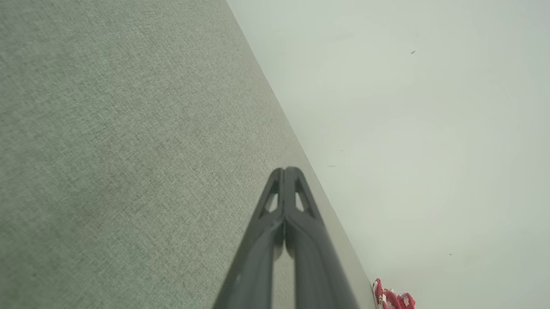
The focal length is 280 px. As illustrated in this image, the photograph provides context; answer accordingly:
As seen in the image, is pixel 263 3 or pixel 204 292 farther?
pixel 263 3

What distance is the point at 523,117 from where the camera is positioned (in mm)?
585

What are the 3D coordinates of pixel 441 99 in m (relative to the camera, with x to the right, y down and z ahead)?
(0.364, -0.120, 0.596)

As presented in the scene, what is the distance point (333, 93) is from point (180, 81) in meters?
0.44

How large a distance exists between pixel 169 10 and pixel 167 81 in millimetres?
102

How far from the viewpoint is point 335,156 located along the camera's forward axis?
690 millimetres

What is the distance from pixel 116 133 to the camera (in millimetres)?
170

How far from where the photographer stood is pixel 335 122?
65.1 centimetres

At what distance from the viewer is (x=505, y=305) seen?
2.718ft

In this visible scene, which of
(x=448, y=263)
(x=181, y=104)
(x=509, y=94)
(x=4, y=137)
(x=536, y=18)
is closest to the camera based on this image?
(x=4, y=137)

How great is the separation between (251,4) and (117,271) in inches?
21.97

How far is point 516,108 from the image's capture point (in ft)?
1.90

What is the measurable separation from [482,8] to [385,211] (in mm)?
500

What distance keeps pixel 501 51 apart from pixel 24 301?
75.7 cm

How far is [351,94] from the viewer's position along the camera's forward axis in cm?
62.0

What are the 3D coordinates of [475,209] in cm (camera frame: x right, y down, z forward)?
(52.6, 14.3, 69.7)

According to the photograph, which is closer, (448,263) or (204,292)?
(204,292)

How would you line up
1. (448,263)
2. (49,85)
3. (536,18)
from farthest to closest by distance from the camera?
(448,263)
(536,18)
(49,85)

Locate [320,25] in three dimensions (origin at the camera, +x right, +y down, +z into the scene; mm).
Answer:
(93, -262, 568)

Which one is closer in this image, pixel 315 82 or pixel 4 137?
pixel 4 137

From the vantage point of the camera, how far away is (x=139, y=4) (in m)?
0.24

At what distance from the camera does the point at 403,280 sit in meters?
0.84
